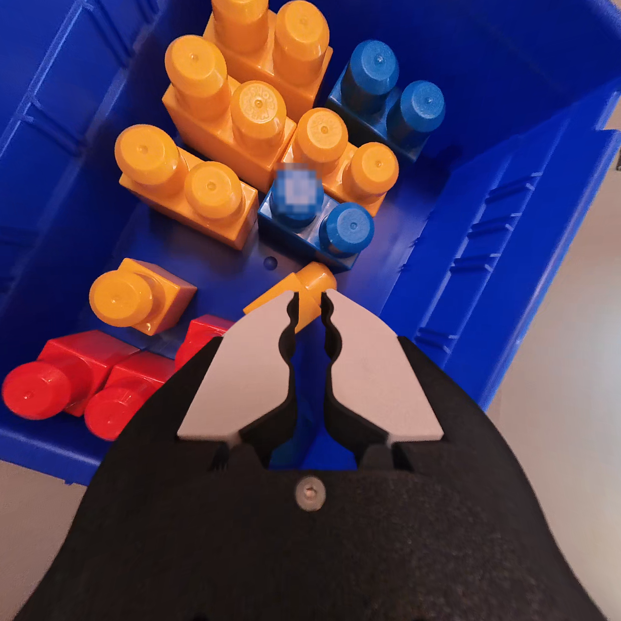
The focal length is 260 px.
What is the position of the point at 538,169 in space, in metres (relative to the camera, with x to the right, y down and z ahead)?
(0.117, -0.072, 0.134)

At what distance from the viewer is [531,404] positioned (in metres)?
0.24

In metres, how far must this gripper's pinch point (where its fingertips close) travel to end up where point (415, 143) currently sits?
0.11

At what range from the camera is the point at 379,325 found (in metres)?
0.10

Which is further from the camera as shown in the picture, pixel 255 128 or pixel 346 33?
pixel 346 33

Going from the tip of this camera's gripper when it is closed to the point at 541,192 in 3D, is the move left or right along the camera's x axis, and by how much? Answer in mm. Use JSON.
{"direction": "right", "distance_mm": 112}

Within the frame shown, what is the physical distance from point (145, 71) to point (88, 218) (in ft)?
0.26

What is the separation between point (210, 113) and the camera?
132 millimetres

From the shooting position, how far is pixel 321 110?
0.430ft

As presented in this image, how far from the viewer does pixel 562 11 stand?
4.22 inches

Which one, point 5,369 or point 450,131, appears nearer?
point 5,369

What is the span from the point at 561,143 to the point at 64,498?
36.2 centimetres

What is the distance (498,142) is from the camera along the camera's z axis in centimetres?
16.7

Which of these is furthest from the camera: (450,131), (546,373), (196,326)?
(546,373)

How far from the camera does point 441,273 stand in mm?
161

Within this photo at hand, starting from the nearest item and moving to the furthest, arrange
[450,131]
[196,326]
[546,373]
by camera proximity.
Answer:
[196,326]
[450,131]
[546,373]

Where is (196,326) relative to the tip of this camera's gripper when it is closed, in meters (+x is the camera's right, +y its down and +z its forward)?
(-0.063, 0.018, 0.001)

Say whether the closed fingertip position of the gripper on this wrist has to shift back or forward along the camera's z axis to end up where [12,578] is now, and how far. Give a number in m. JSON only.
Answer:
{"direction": "forward", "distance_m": 0.030}

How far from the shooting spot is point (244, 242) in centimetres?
17.6

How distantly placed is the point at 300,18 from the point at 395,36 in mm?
54

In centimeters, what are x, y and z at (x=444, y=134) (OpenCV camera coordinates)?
(9.2, -12.0, 17.8)

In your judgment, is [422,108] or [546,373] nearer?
[422,108]

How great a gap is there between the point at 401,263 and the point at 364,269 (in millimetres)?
31

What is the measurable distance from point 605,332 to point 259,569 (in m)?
0.37

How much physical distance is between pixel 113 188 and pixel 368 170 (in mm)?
139

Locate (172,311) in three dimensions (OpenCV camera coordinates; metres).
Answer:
(-0.080, 0.001, 0.152)

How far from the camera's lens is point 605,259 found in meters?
0.25
